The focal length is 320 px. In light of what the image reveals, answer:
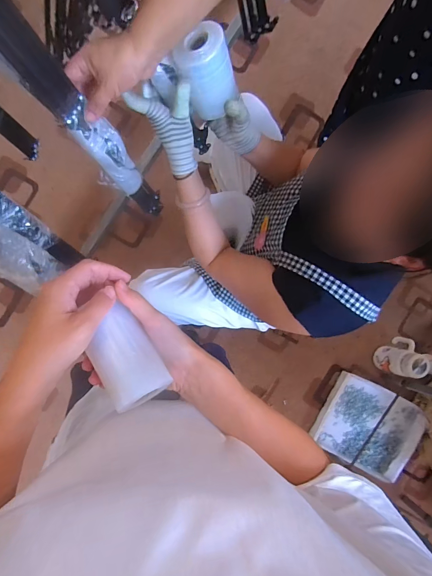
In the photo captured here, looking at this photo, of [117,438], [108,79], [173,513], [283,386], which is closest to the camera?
[173,513]

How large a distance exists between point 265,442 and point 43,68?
1.667 feet

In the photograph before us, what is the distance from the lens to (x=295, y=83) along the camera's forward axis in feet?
4.87

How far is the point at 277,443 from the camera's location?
31.3cm

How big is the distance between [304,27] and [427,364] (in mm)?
1367

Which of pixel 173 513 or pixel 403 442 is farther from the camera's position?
pixel 403 442

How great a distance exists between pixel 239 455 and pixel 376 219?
1.117ft

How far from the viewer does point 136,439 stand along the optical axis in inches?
12.36

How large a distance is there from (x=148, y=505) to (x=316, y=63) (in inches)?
68.31

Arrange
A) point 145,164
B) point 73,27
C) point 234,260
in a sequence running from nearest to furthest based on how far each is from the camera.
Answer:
point 234,260 < point 73,27 < point 145,164

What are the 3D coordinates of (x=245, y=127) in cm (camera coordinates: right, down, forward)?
(5.1, -28.2, 62.5)

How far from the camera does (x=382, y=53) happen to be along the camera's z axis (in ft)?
2.52

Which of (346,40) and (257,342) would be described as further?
(346,40)

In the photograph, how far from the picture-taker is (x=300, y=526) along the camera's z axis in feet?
0.64

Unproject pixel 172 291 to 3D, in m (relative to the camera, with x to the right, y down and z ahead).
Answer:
(-0.113, 0.016, 0.828)

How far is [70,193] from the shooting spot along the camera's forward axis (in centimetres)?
132.5

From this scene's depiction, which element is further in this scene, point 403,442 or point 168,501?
point 403,442

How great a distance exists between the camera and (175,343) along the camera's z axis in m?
0.30

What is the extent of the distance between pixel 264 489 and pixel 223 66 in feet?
1.89

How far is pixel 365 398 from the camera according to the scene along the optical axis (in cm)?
129.1

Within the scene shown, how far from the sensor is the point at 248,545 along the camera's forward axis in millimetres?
178

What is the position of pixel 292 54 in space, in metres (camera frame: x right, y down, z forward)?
(0.304, -0.922, 1.437)

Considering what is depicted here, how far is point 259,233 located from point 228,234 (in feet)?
0.72
